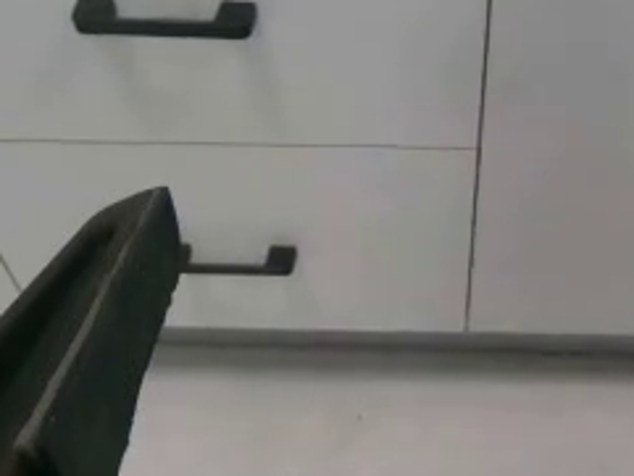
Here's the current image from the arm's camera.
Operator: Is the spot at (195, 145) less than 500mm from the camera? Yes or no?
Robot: No.
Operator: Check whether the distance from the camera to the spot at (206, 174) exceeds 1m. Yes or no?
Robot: No.
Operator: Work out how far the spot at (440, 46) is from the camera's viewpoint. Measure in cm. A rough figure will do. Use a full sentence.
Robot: From the lens, the spot at (440, 46) is about 51cm away.
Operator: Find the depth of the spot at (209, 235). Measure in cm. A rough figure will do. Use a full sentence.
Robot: The camera is separated from the spot at (209, 235) by 67cm.
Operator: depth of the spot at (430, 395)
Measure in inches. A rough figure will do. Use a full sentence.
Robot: The spot at (430, 395) sits 32in from the camera.
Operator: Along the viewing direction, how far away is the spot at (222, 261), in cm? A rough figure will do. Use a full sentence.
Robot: Measured from the camera, the spot at (222, 261) is 69cm away.
